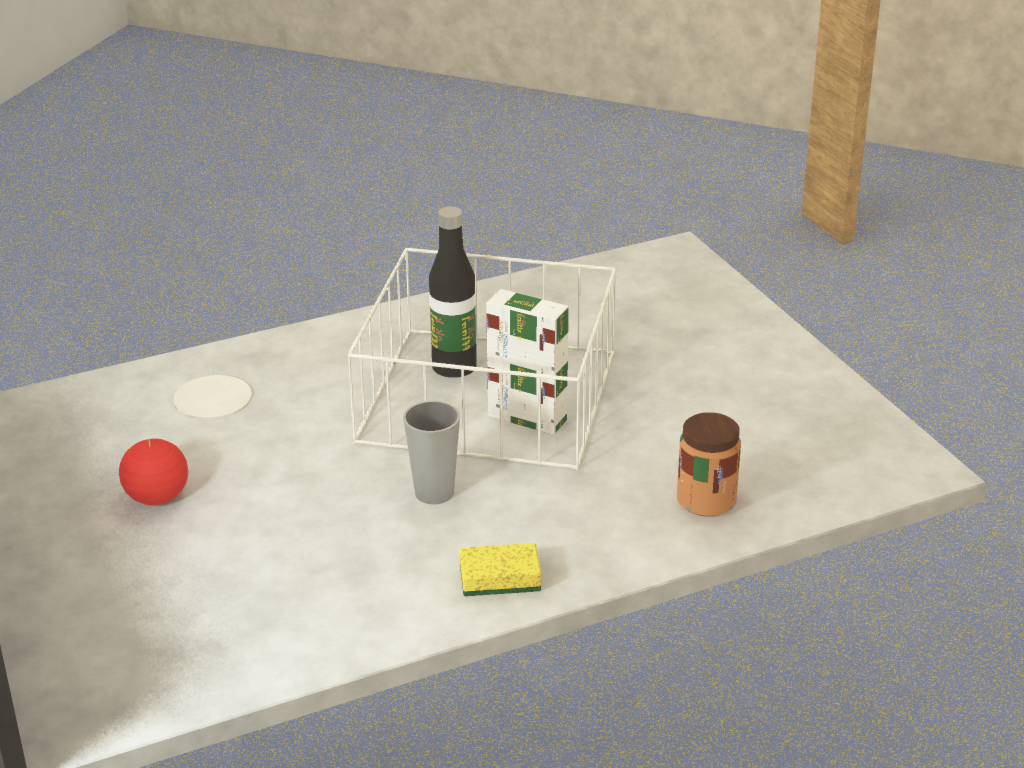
Input: The cup seen at (432, 449) is how far from the camera?
A: 4.27 m B: 2.05 m
Output: B: 2.05 m
Input: The sponge seen at (500, 569) is how far from the camera?
A: 1.96 m B: 4.13 m C: 8.72 m D: 18.40 m
Output: A: 1.96 m
Input: The coaster seen at (212, 397) is how far from the camera?
A: 8.30 m B: 2.30 m C: 4.37 m
Output: B: 2.30 m
Input: The surface at (894, 356) is how far from the camera?
A: 4.01 m B: 2.49 m
Output: A: 4.01 m
